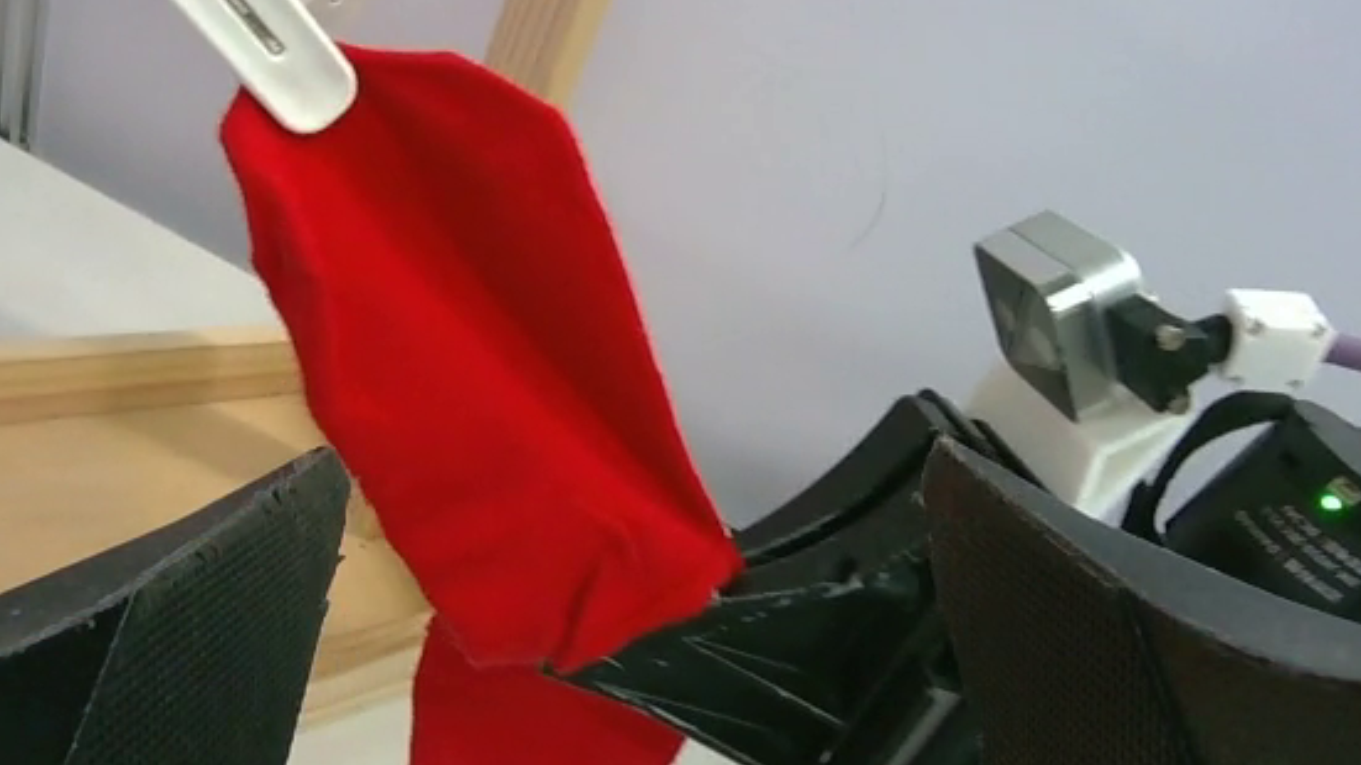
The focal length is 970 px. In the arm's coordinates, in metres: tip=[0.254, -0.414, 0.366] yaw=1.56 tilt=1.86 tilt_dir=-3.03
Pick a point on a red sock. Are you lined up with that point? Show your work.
Red sock: pixel (438, 260)
Where the gripper would land if lowered vertically: below the picture
Offset right in the picture ≈ -0.038 m
Offset up in the picture ≈ 0.064 m
Picture right, in the arm's axes = (cos(yaw), sin(yaw)) = (cos(1.56), sin(1.56)) = (0.011, 1.000)
Picture up, in the arm's axes = (-sin(yaw), cos(yaw)) = (-1.000, 0.011)
Move = offset right × picture right + offset up × picture up = -0.038 × (0.011, 1.000) + 0.064 × (-1.000, 0.011) = (-0.064, -0.037) m
Goal = tip + move = (0.254, -0.414) + (-0.064, -0.037) = (0.190, -0.451) m
Length of the move = √((-0.064)² + (-0.037)²) = 0.074 m
Lined up (within 0.02 m)? 0.074 ≥ 0.02, so no
